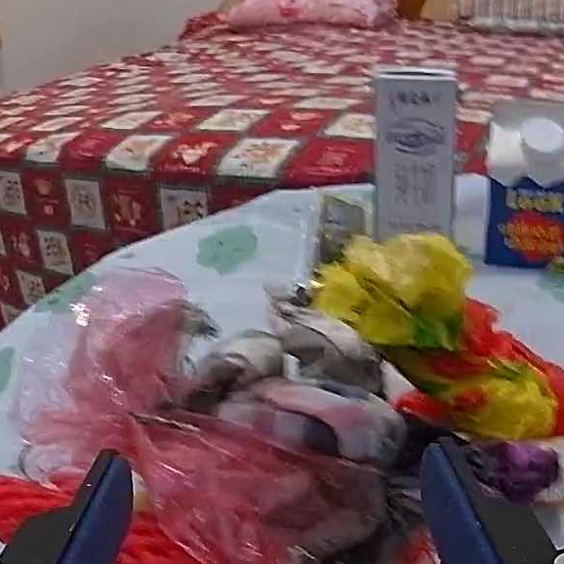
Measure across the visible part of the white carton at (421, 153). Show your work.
Real size ≈ 5.3 cm
Edges: (375, 153), (454, 153)
Apparent size = 454 - 375 = 79 px
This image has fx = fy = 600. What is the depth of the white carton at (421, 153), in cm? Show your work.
Distance = focal length · real size / apparent size = 600 · 5.3 / 79 = 40.3 cm
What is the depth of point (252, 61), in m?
1.434
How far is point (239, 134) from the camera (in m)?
0.757
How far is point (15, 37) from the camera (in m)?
2.373
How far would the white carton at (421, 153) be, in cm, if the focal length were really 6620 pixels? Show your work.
Distance = focal length · real size / apparent size = 6620 · 5.3 / 79 = 444.1 cm
